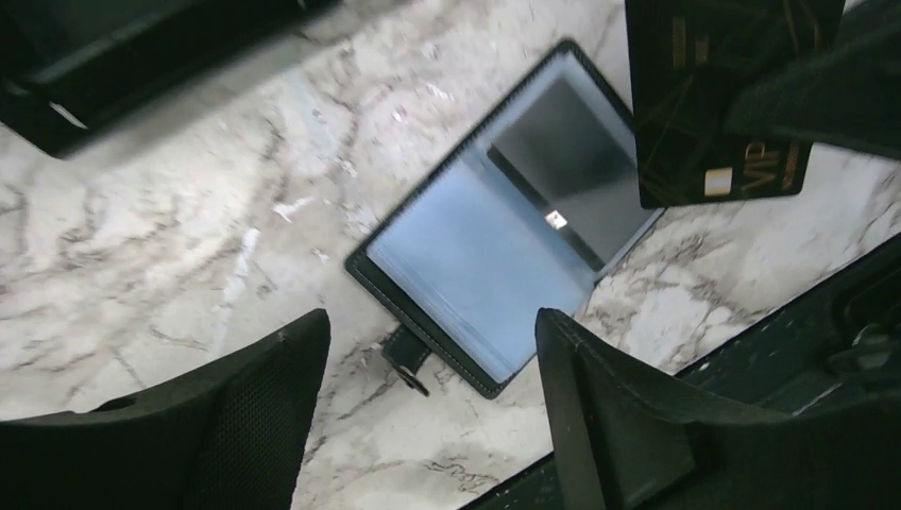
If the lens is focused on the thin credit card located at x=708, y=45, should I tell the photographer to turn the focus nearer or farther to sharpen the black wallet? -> Farther
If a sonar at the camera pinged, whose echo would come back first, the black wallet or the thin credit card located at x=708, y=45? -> The thin credit card
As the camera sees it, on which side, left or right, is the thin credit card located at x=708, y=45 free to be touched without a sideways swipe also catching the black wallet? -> Right
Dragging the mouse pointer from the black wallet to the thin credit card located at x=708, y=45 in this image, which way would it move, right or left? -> Right
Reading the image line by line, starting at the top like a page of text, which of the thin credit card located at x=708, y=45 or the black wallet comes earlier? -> The thin credit card
